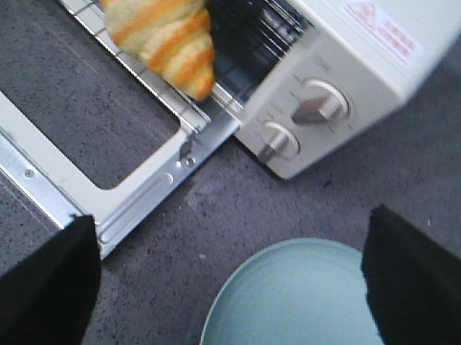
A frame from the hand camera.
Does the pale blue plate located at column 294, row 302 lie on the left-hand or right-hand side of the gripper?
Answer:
right
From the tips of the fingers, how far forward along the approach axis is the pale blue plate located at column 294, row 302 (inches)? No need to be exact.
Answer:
8
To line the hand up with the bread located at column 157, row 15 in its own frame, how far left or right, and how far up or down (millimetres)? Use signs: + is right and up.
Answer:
[-55, +23]
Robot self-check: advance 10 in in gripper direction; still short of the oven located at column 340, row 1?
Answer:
nope
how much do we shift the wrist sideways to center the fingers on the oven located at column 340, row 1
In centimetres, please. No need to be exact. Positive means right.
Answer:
+6
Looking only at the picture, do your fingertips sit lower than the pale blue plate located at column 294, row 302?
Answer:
nope
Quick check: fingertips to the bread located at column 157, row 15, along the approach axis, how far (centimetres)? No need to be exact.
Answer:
24
